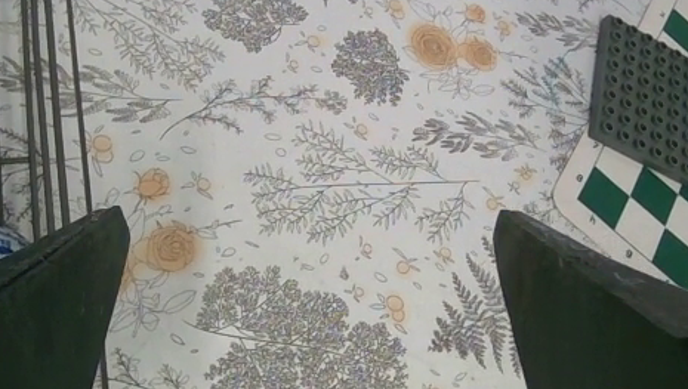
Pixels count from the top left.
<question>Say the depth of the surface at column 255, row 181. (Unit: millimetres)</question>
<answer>396 millimeters</answer>
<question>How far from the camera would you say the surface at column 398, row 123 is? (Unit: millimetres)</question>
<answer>450 millimeters</answer>
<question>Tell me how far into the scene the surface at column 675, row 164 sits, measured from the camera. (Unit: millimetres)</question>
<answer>522 millimeters</answer>
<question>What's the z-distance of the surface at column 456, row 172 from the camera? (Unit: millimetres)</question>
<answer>455 millimeters</answer>
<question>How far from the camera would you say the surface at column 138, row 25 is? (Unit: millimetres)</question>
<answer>399 millimeters</answer>
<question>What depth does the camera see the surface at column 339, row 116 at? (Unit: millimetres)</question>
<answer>434 millimeters</answer>
